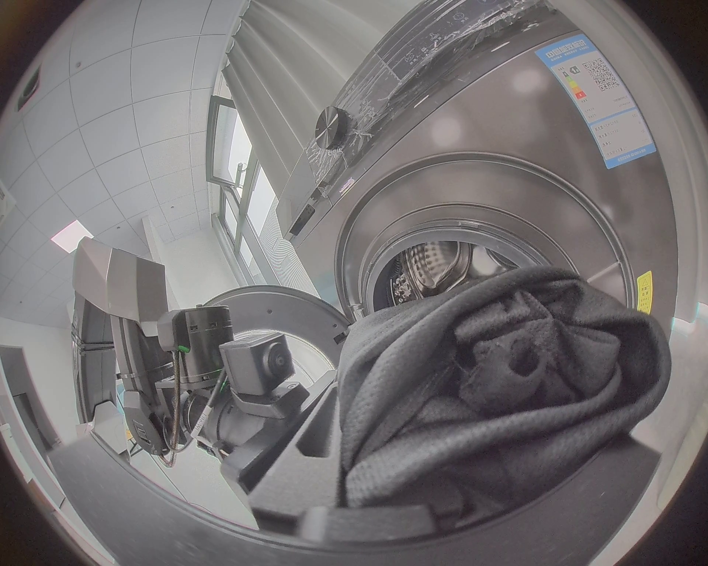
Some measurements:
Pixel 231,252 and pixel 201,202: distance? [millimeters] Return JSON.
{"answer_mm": 1112}

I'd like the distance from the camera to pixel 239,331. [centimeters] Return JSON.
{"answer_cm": 36}

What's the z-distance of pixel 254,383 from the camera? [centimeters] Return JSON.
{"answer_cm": 9}

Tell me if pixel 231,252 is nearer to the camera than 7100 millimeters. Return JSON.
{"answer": true}

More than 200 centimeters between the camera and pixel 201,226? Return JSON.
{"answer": true}

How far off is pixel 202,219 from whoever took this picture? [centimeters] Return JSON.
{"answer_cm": 291}

